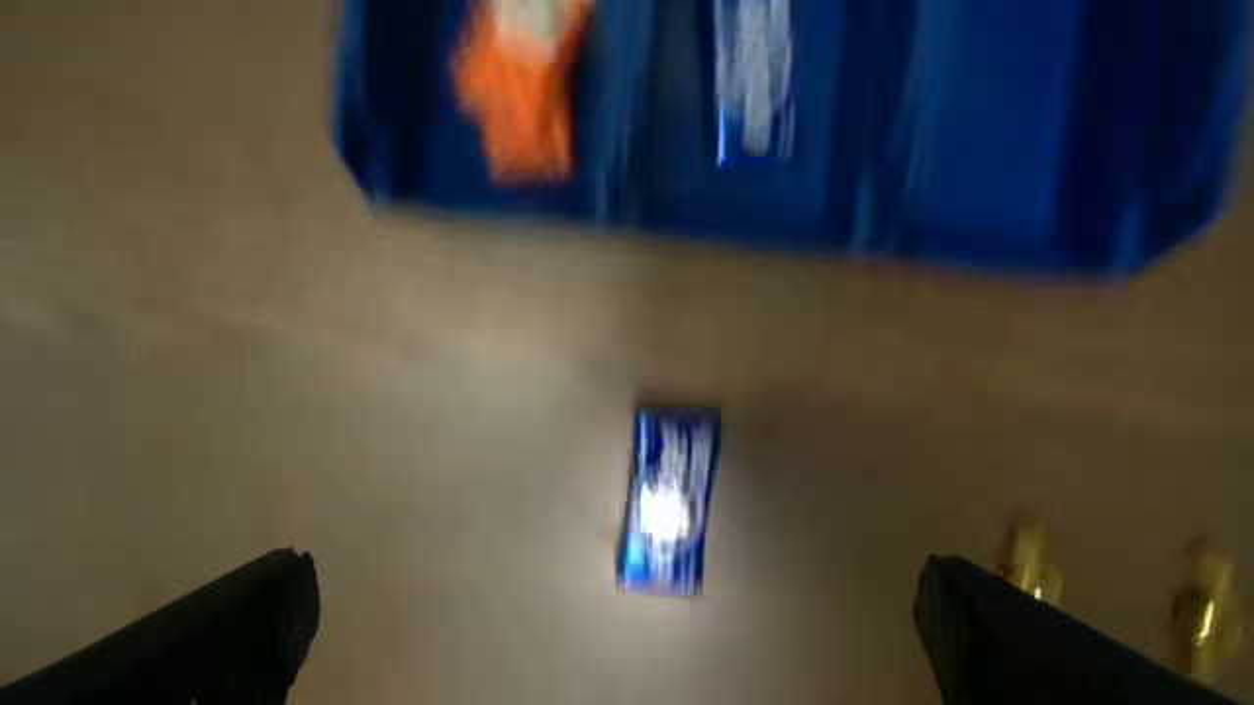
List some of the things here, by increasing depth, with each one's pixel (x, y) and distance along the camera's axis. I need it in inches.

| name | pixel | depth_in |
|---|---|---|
| orange snack packet | [514, 61] | 9.5 |
| blue snack packet | [755, 89] | 10.2 |
| blue plastic tray | [1086, 136] | 10.4 |
| blue snack packet | [676, 449] | 10.7 |

